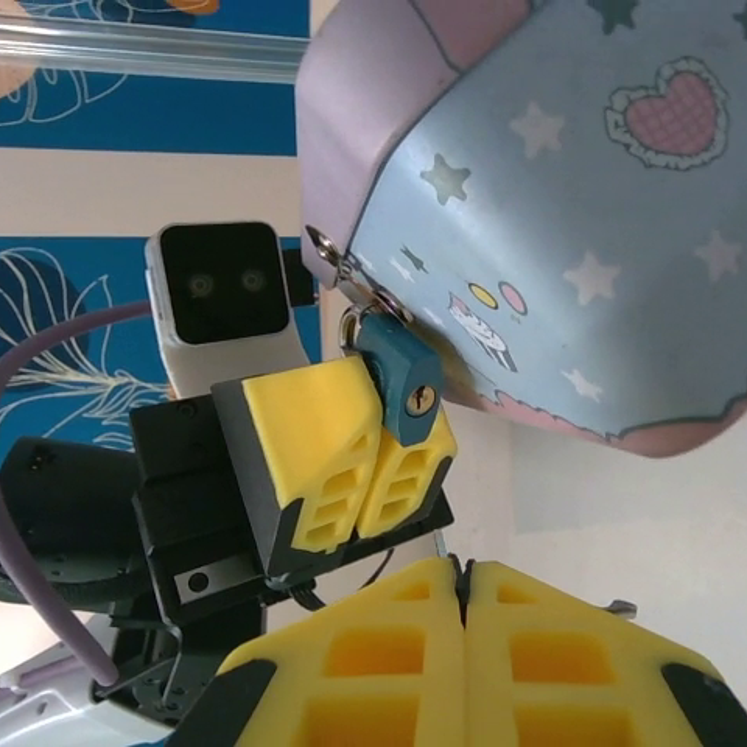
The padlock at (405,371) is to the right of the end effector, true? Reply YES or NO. NO
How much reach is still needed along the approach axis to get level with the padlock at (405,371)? 5.3cm
